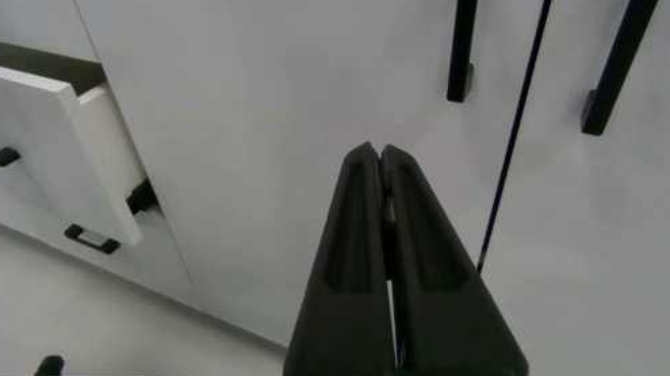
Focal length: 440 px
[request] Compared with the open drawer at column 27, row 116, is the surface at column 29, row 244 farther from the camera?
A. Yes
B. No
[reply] A
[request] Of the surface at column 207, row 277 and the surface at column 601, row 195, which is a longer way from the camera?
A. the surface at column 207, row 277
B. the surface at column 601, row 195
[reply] A
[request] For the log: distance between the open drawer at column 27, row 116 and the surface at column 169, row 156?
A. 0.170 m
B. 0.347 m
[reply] A
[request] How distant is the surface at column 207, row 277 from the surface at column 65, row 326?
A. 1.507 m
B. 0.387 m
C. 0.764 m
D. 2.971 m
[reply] B
